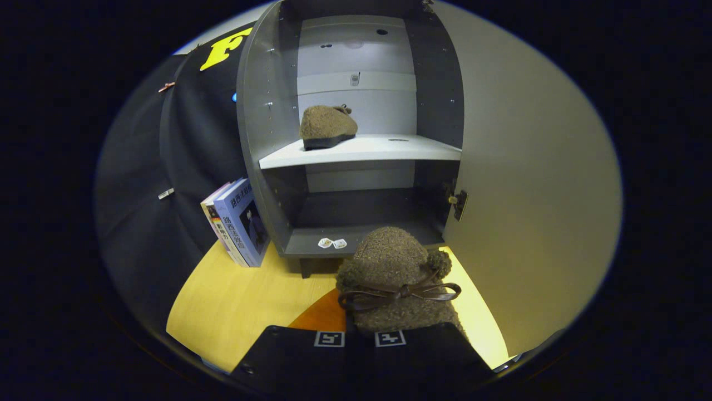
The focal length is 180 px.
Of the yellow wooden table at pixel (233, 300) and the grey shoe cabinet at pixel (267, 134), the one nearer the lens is the grey shoe cabinet.
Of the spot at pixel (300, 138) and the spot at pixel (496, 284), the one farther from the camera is the spot at pixel (300, 138).
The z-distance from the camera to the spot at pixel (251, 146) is 22.1 cm.
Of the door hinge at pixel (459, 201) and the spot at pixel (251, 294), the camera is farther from the spot at pixel (251, 294).
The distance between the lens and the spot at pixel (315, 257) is 32.9 cm.
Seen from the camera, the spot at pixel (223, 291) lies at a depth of 33.5 cm.
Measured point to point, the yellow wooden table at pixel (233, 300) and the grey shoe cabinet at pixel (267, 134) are 44.6 cm apart.
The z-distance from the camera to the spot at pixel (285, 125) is 33.9 cm.
